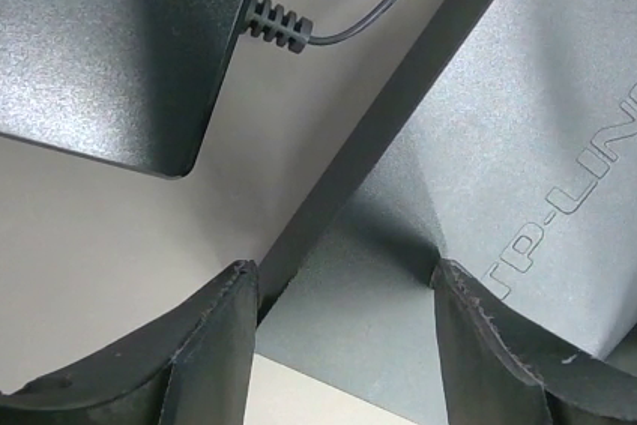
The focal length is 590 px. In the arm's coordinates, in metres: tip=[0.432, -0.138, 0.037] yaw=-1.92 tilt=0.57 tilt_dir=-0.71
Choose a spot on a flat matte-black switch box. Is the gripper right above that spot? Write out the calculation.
Flat matte-black switch box: at (604, 35)
Going straight down, the gripper lands at: (344, 276)
Gap right in the image: about 0.063 m
Gap up in the image: about 0.058 m
Image right, in the arm's axes = (cos(yaw), sin(yaw)) = (cos(-1.92), sin(-1.92)) = (-0.342, -0.940)
Image up, in the arm's axes = (-sin(yaw), cos(yaw)) = (0.940, -0.342)
Move = gap right * image right + gap up * image up = 0.063 * (-0.342, -0.940) + 0.058 * (0.940, -0.342) = (0.033, -0.079) m
Goal = tip + move = (0.432, -0.138) + (0.033, -0.079) = (0.465, -0.217) m
Distance to move = sqrt(0.033^2 + (-0.079)^2) = 0.086 m
Lined up (within 0.02 m)? 0.086 >= 0.02, so no
